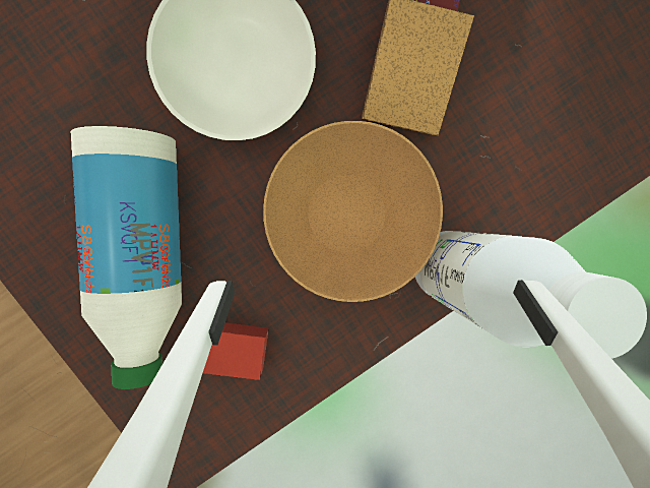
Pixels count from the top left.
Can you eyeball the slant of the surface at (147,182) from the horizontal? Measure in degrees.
~47 deg.
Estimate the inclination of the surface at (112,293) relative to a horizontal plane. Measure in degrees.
~4 deg.
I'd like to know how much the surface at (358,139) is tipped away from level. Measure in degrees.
~60 deg.
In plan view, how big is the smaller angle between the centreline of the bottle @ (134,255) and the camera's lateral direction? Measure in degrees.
~90 deg.
